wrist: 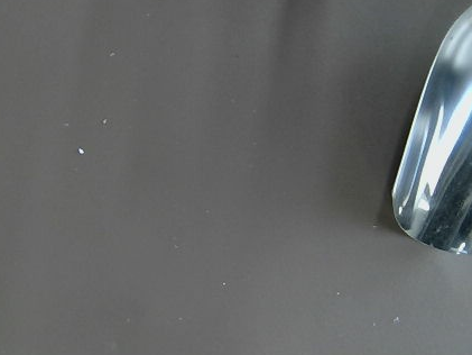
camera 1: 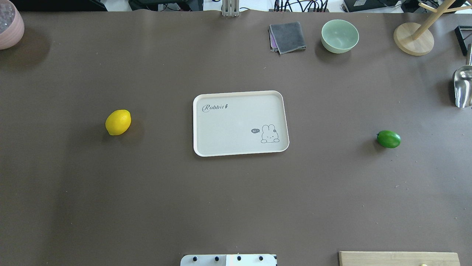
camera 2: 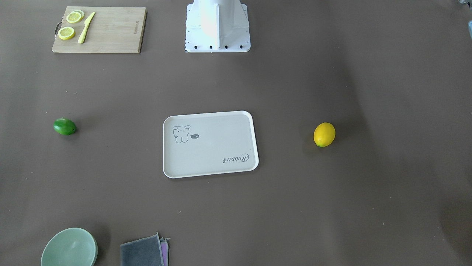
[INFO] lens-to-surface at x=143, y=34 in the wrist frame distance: 323 millimetres
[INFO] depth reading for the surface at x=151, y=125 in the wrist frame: 317 millimetres
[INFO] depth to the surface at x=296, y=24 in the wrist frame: 323 millimetres
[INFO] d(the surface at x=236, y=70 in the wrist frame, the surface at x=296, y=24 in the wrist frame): 46 millimetres
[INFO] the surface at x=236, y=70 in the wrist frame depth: 320 millimetres
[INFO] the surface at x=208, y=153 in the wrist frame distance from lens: 314 millimetres
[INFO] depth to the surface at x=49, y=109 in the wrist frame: 319 millimetres
